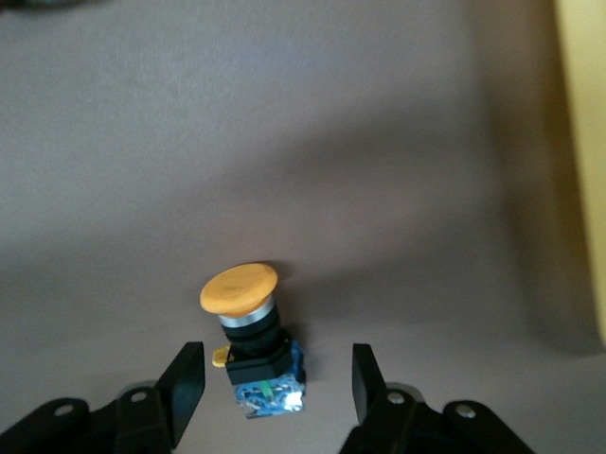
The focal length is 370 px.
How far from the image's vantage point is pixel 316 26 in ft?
0.52

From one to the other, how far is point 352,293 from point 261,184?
0.252ft

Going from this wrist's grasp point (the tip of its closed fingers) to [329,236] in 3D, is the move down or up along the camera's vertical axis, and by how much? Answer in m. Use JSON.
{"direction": "up", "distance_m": 0.055}

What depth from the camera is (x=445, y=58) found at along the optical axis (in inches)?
6.30

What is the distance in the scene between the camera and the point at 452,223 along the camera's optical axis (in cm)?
18.5

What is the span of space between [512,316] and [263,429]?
0.17 metres

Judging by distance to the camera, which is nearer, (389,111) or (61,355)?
(389,111)

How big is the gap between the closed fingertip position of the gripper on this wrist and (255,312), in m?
0.03

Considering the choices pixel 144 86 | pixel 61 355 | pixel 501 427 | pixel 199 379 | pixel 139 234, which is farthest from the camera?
pixel 61 355

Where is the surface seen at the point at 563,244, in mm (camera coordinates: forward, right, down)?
(182, 129, 8)

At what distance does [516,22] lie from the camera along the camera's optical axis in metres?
0.15

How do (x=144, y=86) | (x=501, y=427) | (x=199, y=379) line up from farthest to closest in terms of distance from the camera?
(x=144, y=86) > (x=199, y=379) > (x=501, y=427)

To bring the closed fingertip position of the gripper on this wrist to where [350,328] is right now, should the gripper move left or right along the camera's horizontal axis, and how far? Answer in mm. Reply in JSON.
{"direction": "right", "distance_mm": 37}

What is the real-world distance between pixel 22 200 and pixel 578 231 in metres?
0.29

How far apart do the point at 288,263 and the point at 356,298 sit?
0.04 metres

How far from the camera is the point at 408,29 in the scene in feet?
0.52

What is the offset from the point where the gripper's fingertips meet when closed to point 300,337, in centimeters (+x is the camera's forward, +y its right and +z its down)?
(4.8, 0.8, 0.3)

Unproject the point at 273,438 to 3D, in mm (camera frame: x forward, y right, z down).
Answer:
(238, -21, 138)

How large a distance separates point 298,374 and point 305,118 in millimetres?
129

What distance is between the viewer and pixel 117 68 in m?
0.17

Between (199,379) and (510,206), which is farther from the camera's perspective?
(510,206)

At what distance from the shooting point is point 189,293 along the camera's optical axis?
0.679 ft

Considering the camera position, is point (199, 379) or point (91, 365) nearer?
point (199, 379)

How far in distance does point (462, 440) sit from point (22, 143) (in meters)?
0.23

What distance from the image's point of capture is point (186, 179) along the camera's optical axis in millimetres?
186

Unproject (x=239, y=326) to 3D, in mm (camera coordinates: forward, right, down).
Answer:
(173, -31, 47)

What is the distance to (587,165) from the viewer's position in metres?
0.14
